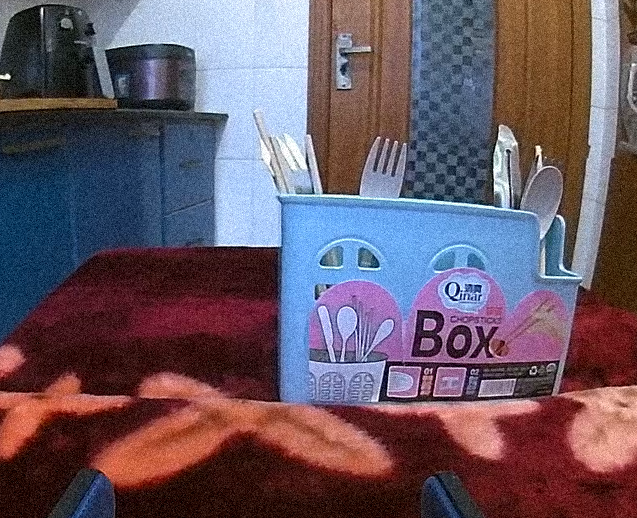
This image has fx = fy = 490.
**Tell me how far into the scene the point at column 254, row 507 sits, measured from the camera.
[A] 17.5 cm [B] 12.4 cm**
[A]

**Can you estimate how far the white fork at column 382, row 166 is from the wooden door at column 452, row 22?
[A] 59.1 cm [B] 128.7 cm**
[B]

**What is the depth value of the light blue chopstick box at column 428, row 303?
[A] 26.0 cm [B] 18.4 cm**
[A]

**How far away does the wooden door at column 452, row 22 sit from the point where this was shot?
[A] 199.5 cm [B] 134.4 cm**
[B]

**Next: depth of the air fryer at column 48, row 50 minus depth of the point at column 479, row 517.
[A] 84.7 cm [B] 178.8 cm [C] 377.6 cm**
[A]

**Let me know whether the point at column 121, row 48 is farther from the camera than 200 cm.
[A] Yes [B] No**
[B]

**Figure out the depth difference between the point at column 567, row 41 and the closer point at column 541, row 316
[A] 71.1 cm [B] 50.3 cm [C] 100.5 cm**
[C]

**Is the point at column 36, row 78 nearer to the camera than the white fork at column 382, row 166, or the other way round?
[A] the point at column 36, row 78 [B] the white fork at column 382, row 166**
[B]

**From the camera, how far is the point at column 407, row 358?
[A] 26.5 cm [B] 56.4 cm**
[A]

